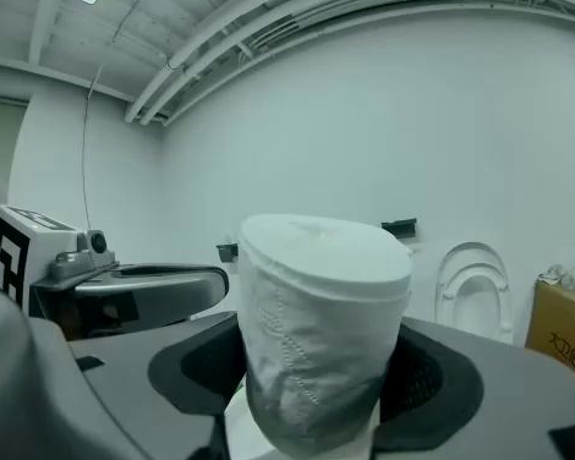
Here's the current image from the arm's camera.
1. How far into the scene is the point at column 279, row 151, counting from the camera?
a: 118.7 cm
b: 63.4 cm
a
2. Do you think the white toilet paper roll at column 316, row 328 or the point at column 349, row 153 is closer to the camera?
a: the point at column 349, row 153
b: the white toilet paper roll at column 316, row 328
b
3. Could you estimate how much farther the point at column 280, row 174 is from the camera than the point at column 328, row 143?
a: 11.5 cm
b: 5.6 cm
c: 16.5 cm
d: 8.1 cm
c
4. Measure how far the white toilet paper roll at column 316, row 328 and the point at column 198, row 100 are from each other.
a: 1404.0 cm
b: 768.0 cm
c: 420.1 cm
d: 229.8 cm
d
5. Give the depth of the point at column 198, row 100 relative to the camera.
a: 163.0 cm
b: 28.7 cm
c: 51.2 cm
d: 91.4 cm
a
